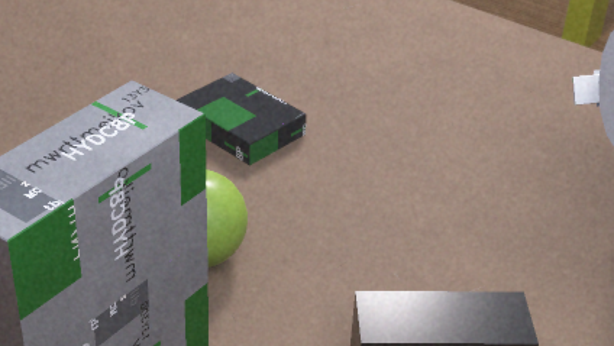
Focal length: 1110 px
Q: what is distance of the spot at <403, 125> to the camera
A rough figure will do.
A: 1086 millimeters
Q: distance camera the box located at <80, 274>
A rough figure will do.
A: 660 millimeters
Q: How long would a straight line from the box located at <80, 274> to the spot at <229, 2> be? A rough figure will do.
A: 669 millimeters
